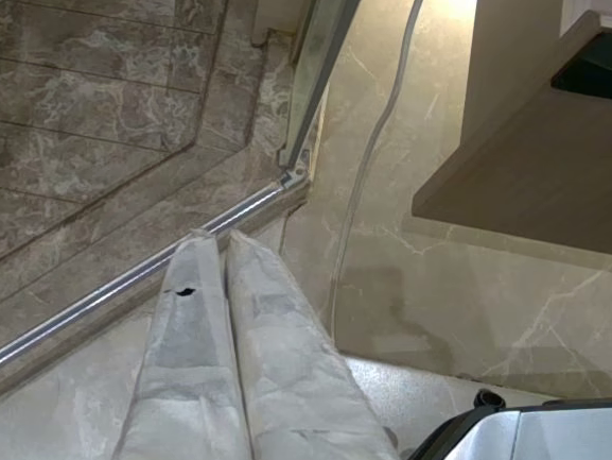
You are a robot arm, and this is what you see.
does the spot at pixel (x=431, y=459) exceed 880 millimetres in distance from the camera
no
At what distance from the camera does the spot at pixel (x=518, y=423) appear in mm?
around 472 millimetres
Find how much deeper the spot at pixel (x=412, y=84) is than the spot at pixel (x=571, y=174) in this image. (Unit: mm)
around 350 millimetres
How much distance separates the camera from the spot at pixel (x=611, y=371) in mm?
around 753 millimetres
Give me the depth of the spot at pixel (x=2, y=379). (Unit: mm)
around 593 millimetres
